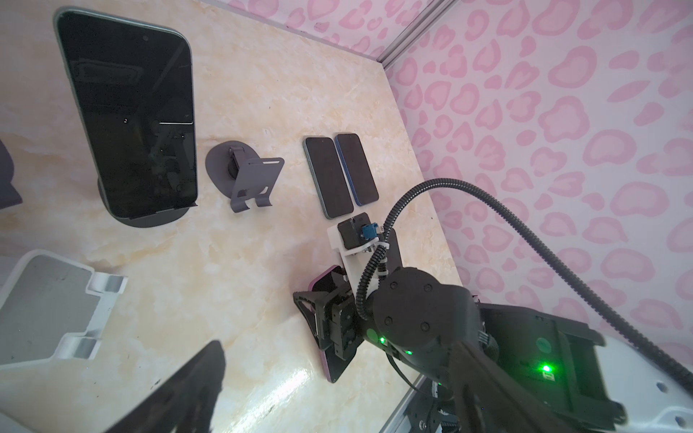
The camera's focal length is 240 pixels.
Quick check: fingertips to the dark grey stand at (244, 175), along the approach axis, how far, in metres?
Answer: About 0.222 metres
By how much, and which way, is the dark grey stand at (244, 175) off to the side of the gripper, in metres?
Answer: Left by 0.109 metres
